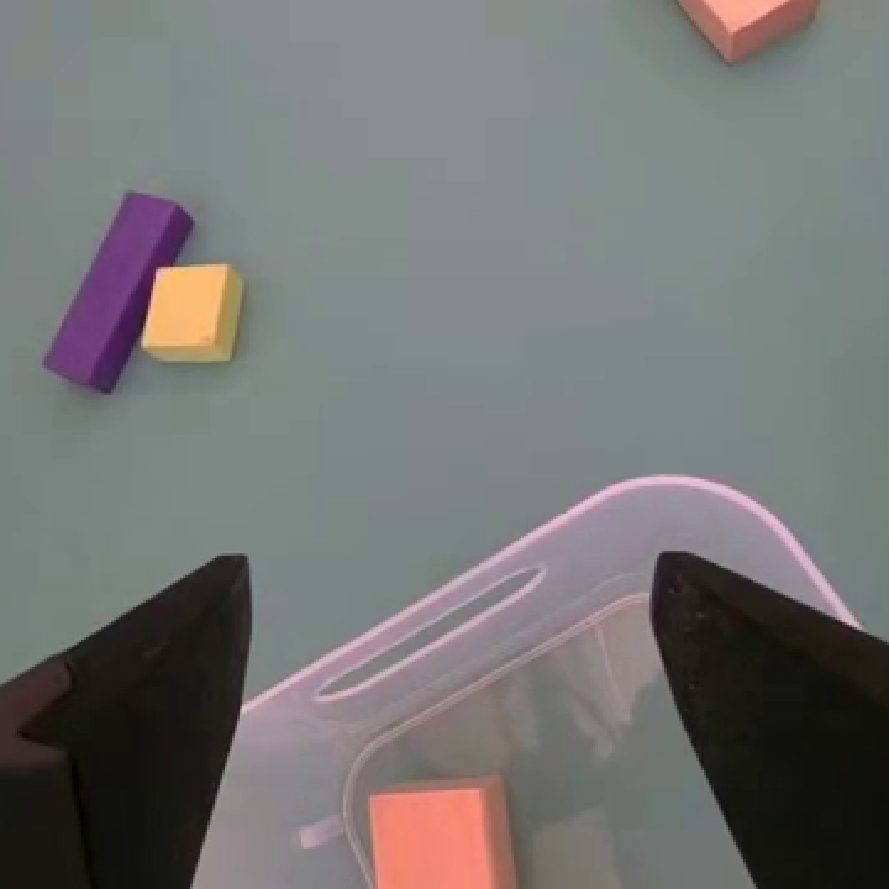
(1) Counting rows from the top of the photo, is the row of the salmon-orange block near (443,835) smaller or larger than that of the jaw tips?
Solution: Larger
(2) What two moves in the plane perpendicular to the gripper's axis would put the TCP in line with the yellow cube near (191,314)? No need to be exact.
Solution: Left: 7 cm, up: 0 cm
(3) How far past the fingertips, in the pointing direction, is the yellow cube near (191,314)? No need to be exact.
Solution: Approx. 19 cm
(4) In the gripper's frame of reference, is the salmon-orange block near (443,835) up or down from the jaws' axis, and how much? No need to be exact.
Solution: Down: 10 cm
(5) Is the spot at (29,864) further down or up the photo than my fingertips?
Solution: Down
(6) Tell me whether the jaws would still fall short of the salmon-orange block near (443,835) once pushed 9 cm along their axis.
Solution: No
